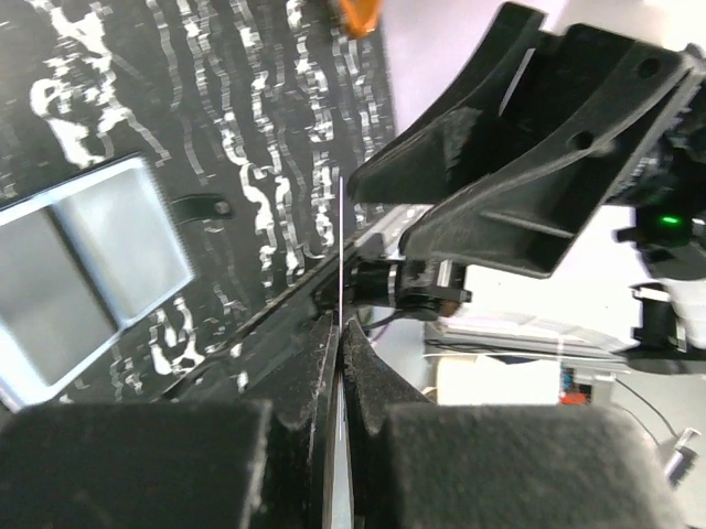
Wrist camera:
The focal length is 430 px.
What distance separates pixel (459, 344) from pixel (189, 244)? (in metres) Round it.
0.65 m
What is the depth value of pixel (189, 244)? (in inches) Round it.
13 in
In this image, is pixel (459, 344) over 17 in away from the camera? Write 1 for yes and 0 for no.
1
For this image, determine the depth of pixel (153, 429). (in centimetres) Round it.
3 cm
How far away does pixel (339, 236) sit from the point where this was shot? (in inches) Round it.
21 in
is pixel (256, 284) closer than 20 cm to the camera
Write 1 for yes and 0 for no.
0
